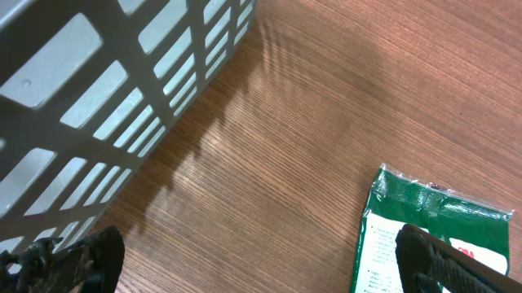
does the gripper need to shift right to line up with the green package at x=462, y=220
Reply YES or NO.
YES.
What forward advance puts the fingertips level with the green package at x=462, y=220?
Around 11.3 cm.
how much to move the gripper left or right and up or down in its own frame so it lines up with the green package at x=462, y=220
Right 18.3 cm, down 9.2 cm.
